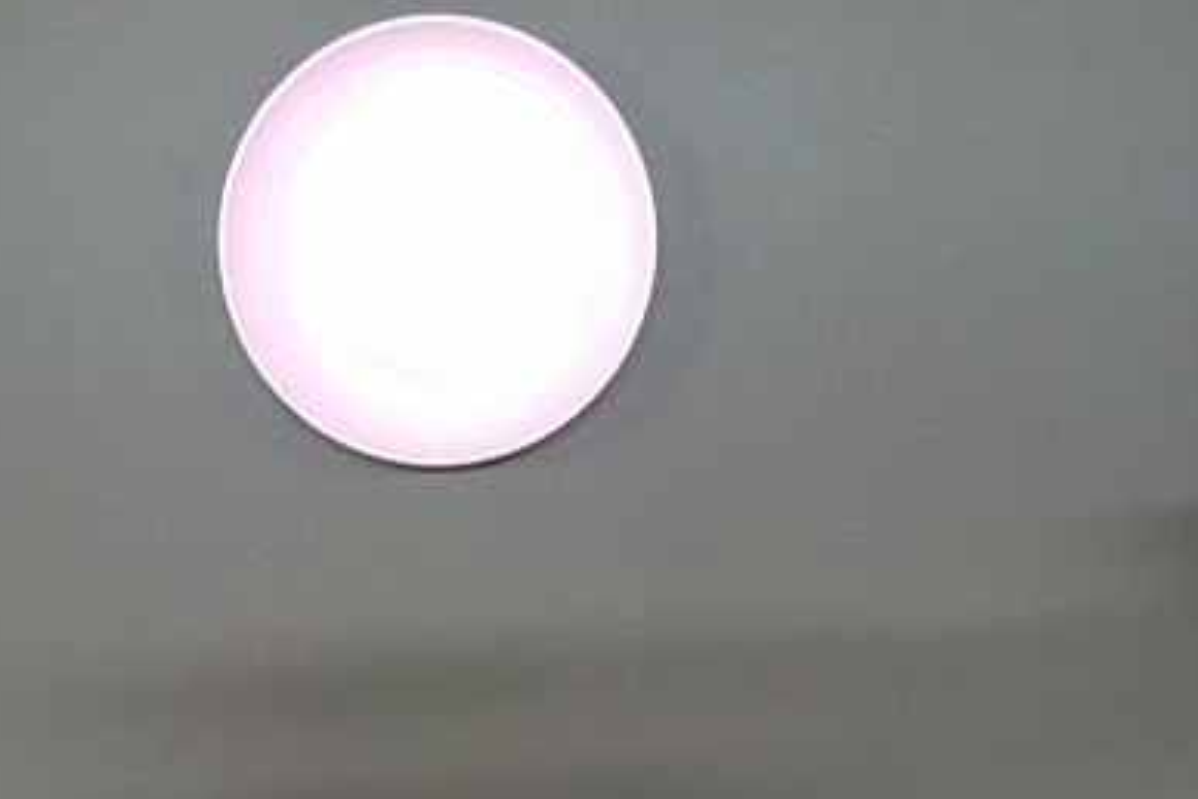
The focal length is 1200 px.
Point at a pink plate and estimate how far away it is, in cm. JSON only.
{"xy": [438, 209], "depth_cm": 54.9}
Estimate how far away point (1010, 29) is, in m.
0.54
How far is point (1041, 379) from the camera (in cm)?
56.7
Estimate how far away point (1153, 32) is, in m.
0.54
